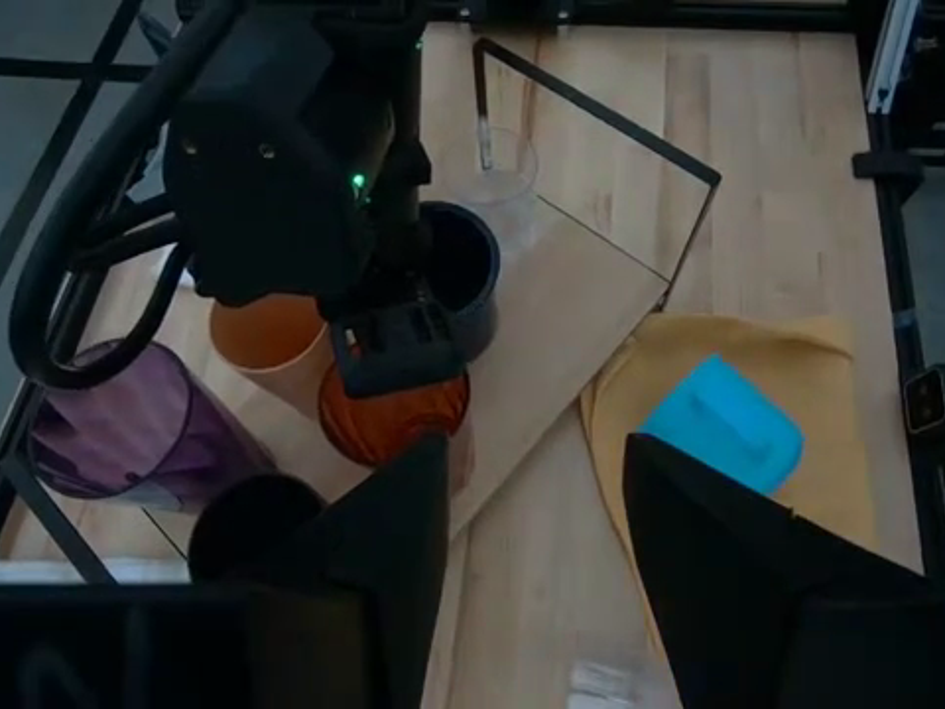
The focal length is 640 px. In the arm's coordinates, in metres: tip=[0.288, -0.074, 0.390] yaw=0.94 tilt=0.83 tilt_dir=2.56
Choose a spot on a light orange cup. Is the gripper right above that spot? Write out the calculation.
Light orange cup: pixel (272, 343)
Where the gripper would land: (535, 640)
Error right in the picture ≈ -0.175 m
Error up in the picture ≈ 0.178 m
Picture right, in the arm's axes = (cos(yaw), sin(yaw)) = (cos(0.94), sin(0.94)) = (0.590, 0.808)
Picture up, in the arm's axes = (-sin(yaw), cos(yaw)) = (-0.808, 0.590)
Move = error right * picture right + error up * picture up = -0.175 * (0.590, 0.808) + 0.178 * (-0.808, 0.590) = (-0.247, -0.036) m
Target = tip + move = (0.288, -0.074) + (-0.247, -0.036) = (0.041, -0.110) m
Length of the move = sqrt((-0.247)^2 + (-0.036)^2) = 0.250 m
Lined up (within 0.02 m)? 0.250 >= 0.02, so no
